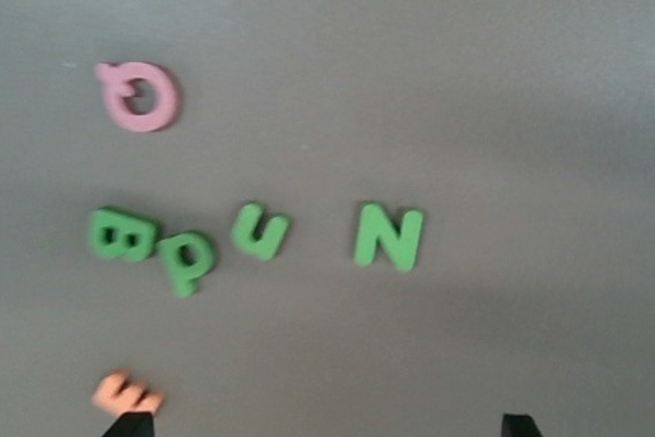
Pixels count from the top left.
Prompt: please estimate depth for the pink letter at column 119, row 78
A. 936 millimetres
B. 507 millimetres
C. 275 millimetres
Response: C.

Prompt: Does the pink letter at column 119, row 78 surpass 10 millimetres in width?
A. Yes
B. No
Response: A.

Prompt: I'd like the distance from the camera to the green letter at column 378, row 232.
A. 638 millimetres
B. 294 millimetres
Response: B.

